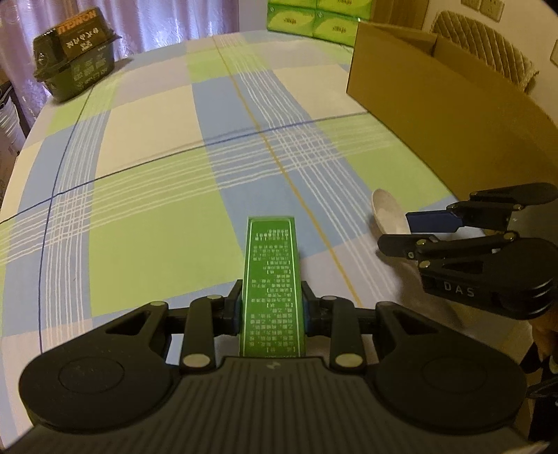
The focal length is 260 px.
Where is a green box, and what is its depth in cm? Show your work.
Position in the image: (271, 276)
Edges: (242, 286), (301, 286)
Size in pixels = 301 - 242 = 59 px
Actual size: about 2.9 cm
Depth = focal length * actual size / size in pixels = 260 * 2.9 / 59 = 12.8 cm
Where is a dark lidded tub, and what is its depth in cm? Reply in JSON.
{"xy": [74, 70], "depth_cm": 33.2}
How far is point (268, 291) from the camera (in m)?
0.123
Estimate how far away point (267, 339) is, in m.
0.106
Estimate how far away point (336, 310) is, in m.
0.093
